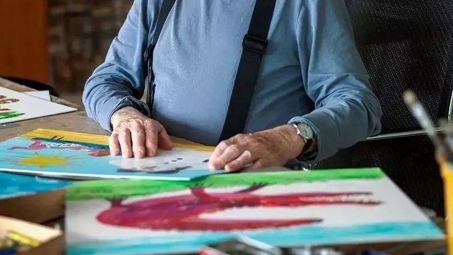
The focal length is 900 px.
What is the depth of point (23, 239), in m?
1.117
